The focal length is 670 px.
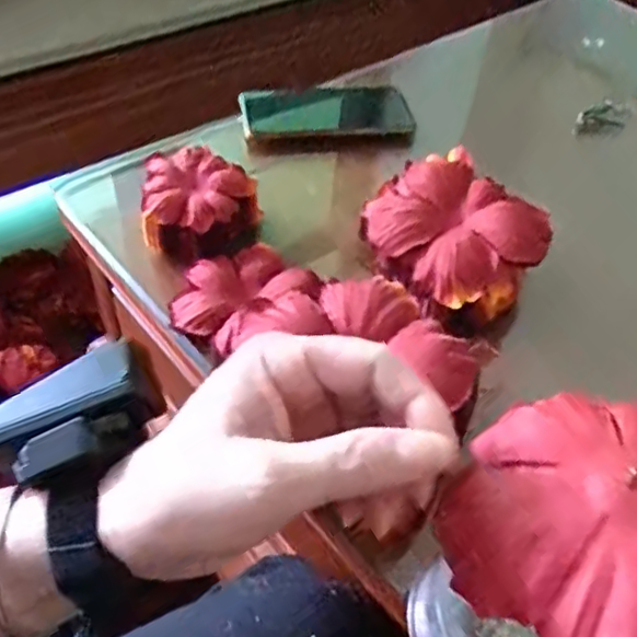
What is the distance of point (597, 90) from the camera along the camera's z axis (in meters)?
0.794

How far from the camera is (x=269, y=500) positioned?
21.4 cm

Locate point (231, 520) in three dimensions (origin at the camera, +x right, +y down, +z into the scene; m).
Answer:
(-0.028, 0.065, 0.216)

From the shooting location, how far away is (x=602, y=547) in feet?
0.713

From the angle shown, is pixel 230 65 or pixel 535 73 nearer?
pixel 535 73

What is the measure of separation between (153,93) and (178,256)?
627mm

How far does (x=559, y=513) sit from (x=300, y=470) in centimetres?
9.1

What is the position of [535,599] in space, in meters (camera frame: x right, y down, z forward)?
(0.072, 0.093, 0.221)

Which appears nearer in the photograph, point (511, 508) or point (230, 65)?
point (511, 508)

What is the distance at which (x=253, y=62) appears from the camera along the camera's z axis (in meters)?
1.092

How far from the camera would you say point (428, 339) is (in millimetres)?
375

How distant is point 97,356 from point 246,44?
92.1 centimetres

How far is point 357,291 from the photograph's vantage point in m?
0.395

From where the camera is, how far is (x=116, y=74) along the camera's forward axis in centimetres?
94.3

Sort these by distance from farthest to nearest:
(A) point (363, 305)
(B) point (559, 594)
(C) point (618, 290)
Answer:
(C) point (618, 290)
(A) point (363, 305)
(B) point (559, 594)

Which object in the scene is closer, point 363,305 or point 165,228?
point 363,305

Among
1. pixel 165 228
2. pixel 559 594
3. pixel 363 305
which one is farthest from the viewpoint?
pixel 165 228

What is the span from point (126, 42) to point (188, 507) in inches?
33.14

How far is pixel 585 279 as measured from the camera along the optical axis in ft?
2.517

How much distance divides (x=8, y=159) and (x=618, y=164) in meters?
0.793

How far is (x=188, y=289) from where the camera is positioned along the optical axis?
1.535 feet

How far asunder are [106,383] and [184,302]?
0.728ft

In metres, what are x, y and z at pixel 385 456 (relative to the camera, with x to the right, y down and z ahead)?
(0.022, 0.045, 0.218)
